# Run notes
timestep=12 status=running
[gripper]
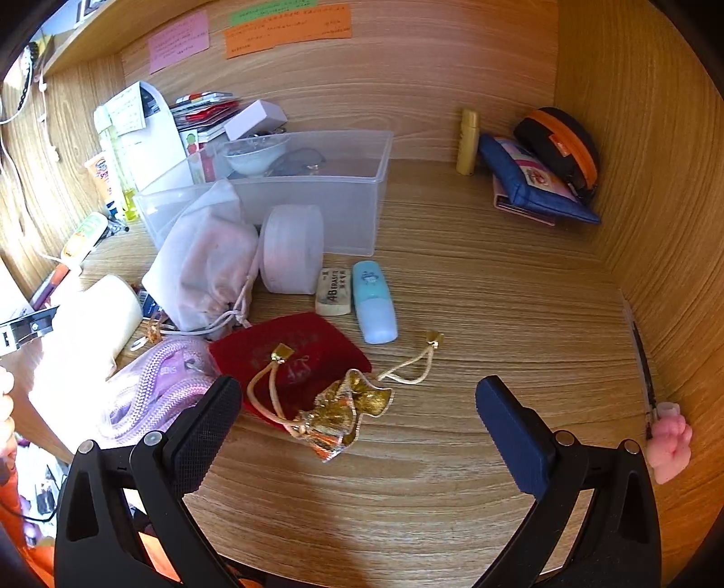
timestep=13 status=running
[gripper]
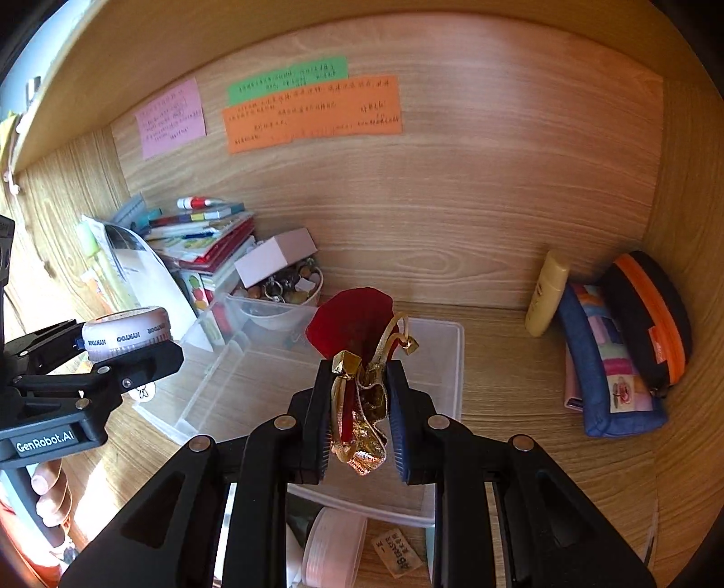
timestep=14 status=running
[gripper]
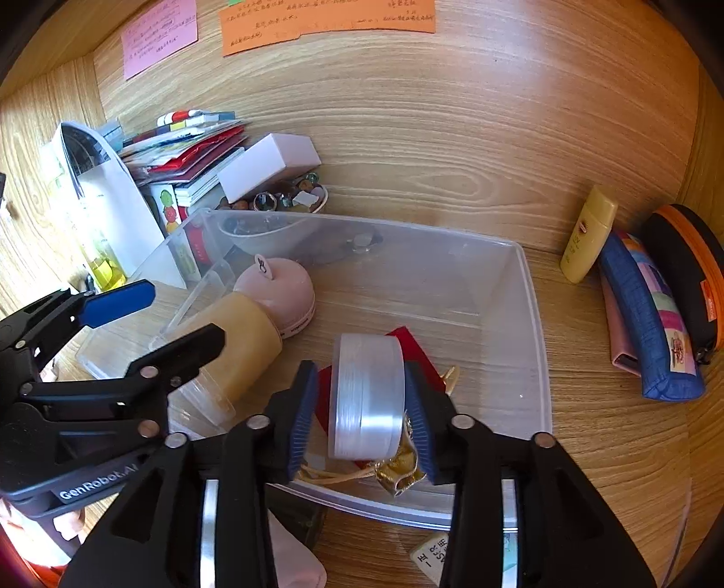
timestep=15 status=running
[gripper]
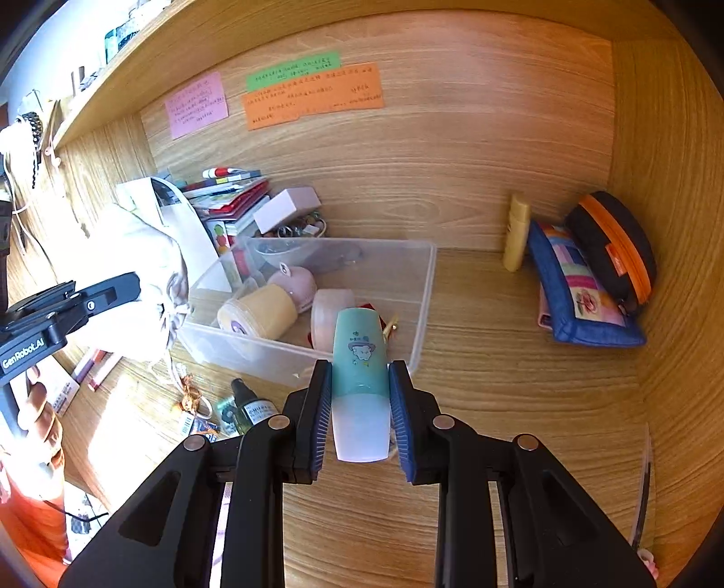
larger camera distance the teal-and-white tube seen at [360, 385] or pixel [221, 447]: The teal-and-white tube seen at [360, 385]
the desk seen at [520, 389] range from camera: 22 cm
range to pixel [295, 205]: 34 cm
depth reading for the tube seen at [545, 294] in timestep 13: 25 cm
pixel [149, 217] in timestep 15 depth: 30 cm
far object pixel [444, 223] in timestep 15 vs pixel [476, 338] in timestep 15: Pixel [444, 223] in timestep 15
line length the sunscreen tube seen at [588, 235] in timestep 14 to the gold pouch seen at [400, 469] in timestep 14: 25 cm
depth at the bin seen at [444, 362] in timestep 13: 26 cm
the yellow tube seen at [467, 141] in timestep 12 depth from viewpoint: 32 cm
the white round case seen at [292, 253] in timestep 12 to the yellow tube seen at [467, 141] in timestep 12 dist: 32 cm
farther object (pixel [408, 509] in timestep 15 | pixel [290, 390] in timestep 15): Pixel [290, 390] in timestep 15
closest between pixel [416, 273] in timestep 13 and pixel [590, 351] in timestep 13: Pixel [590, 351] in timestep 13
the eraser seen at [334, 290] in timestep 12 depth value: 20 cm
